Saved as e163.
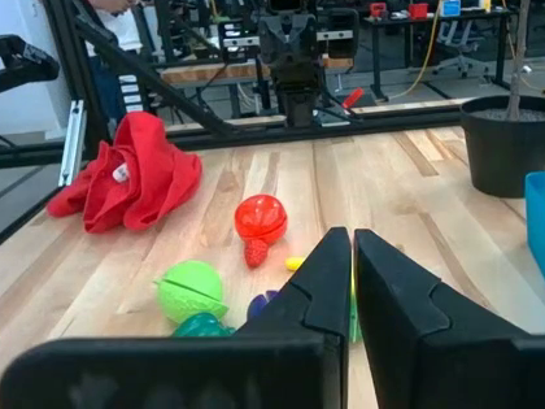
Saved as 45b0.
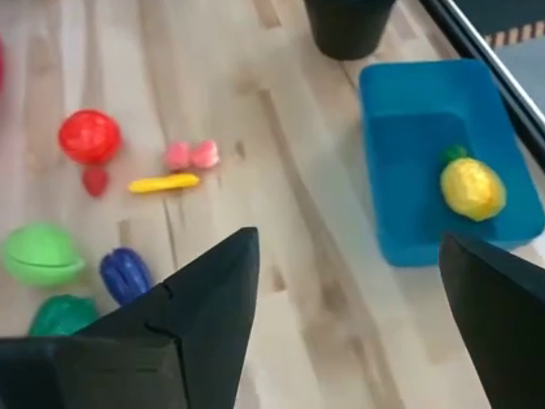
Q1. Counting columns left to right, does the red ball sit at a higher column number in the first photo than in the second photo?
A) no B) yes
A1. B)

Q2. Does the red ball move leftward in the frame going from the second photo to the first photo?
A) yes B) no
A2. B)

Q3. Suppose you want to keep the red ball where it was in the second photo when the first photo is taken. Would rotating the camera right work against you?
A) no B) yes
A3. A)

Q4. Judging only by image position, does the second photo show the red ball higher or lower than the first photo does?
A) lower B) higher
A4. B)

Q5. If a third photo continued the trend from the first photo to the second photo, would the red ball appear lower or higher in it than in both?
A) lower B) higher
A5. B)

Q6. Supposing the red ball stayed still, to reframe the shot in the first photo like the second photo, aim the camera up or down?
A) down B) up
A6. A)

